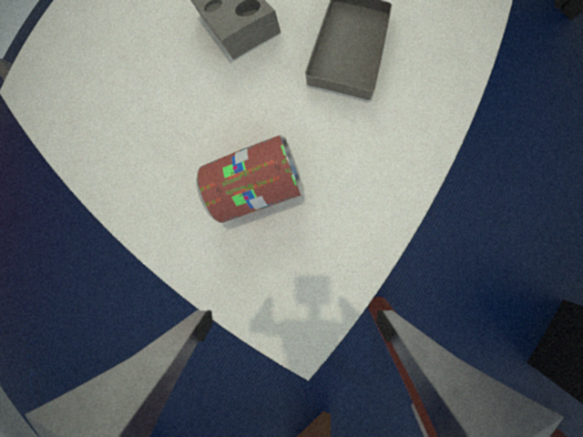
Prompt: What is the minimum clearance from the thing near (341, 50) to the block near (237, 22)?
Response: approx. 6 cm

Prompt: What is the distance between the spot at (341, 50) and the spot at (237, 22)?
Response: approx. 15 cm

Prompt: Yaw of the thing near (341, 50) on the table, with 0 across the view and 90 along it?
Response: approx. 74°

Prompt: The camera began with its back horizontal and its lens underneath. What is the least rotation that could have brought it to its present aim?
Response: approx. 7°

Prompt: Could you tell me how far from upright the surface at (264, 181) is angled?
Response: approx. 65°

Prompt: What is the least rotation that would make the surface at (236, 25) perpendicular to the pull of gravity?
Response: approx. 1°

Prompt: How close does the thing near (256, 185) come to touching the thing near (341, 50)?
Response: approx. 9 cm

